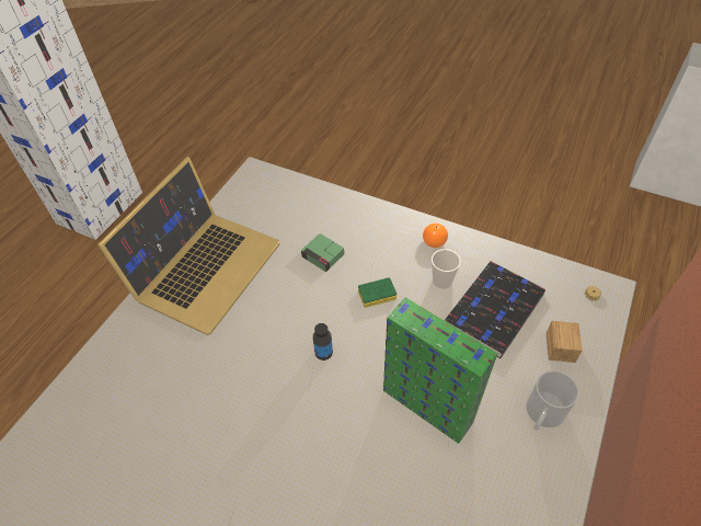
What's the straight distance from the cup located at (445,263) over to the point at (537,239)? Round it. Say it as you would aloud. Answer: One hundred fifteen centimetres.
What's the straight distance from the sponge located at (377,292) over to the point at (427,513)? Round it. Say it as you would aloud. Answer: Fifty-three centimetres.
What's the straight distance from the bottle located at (322,342) over to the block located at (563,341)? Round it. Say it as you would aloud. Answer: Fifty-four centimetres.
What's the straight distance from the point at (190,189) over to the point at (525,321)? Round it. Say it as you would aloud. Answer: Ninety-two centimetres.
What's the straight distance from the point at (531,243) over to the point at (480,376)? Round it. Say it as you would aloud. Answer: One hundred sixty centimetres.
